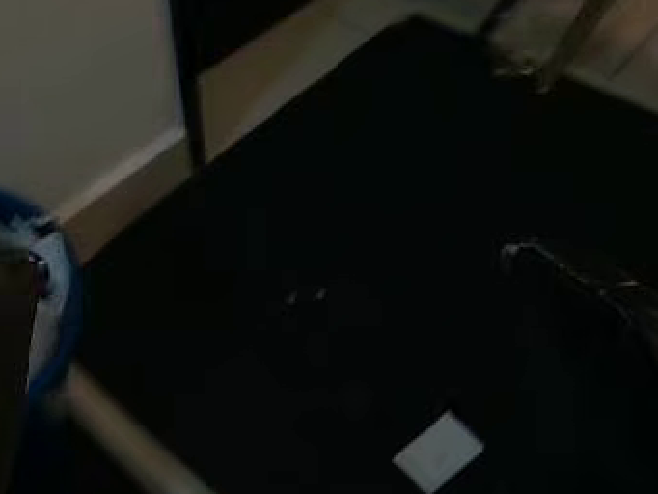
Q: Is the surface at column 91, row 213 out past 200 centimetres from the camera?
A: no
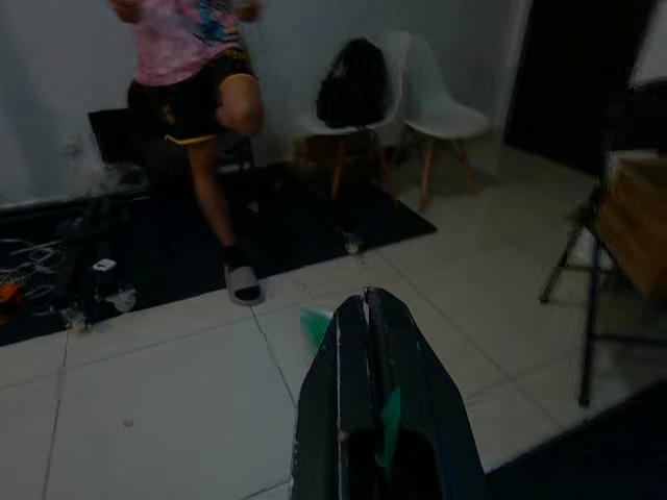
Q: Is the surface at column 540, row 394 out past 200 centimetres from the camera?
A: no
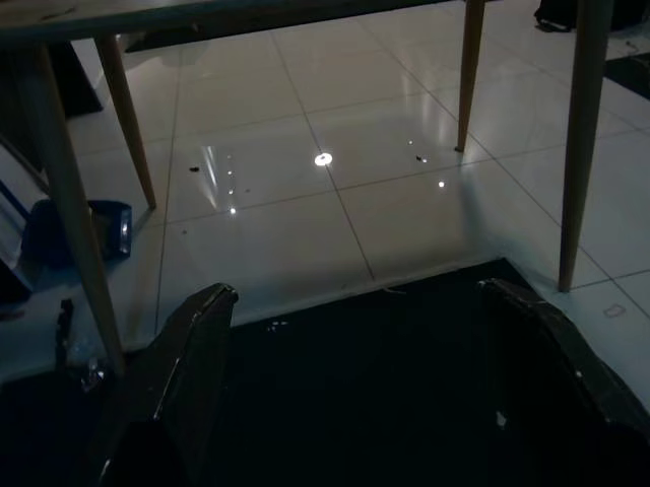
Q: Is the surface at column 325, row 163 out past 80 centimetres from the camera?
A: yes
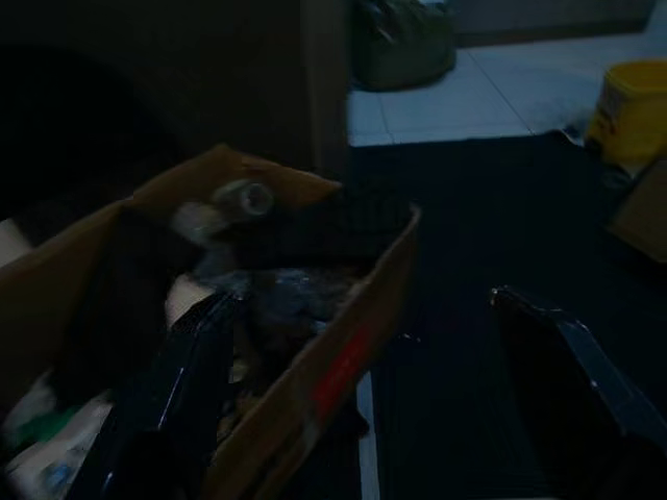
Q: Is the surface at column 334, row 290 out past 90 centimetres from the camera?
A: no
